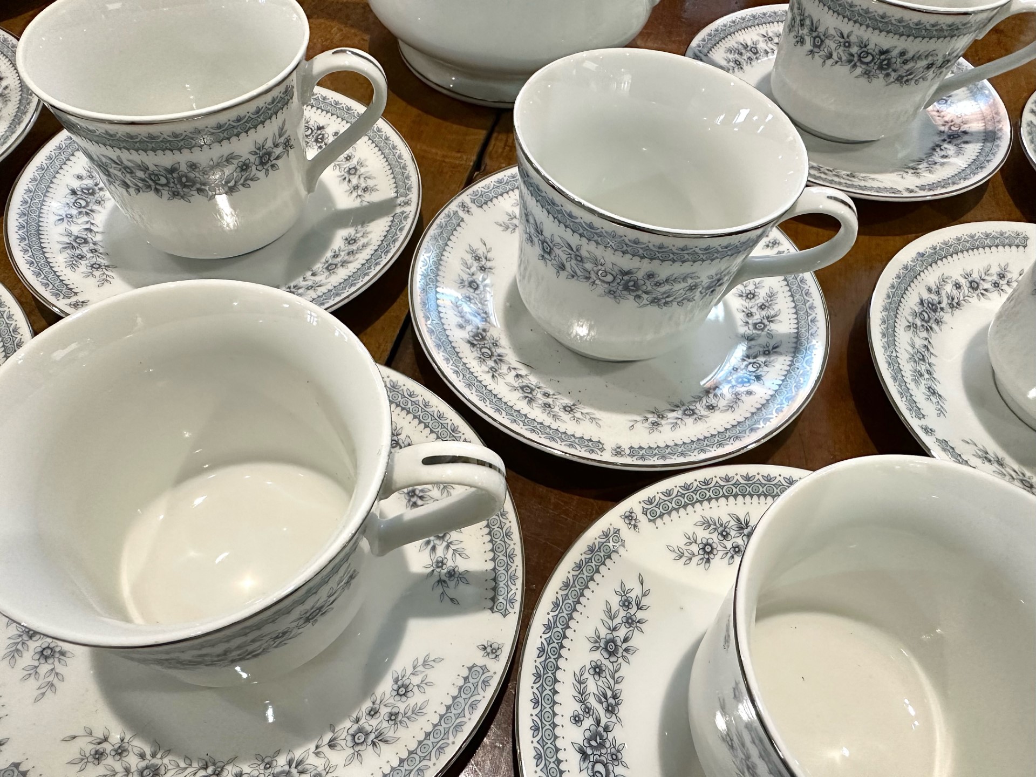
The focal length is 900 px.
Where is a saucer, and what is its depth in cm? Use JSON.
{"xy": [597, 394], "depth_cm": 28.8}
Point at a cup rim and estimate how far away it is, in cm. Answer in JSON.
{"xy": [638, 224], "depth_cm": 24.6}
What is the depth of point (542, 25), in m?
0.33
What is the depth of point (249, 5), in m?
0.32
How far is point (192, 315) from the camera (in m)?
0.23
